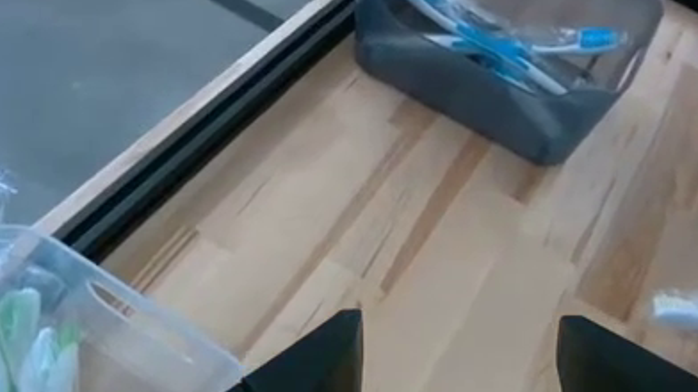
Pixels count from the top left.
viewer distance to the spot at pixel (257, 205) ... 0.357 metres
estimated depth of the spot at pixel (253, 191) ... 0.363 metres
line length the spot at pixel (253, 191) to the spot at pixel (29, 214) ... 1.148 metres
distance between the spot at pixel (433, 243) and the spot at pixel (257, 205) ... 0.110 metres
